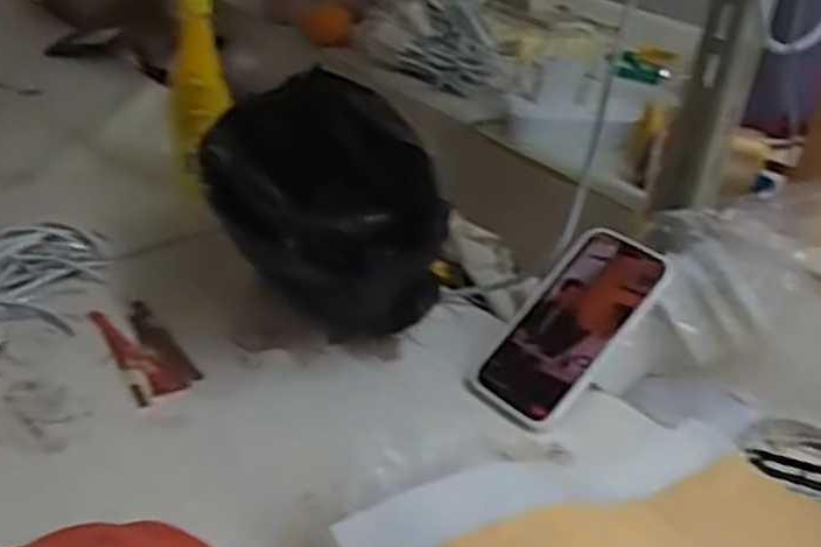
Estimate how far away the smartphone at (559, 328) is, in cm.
70.6
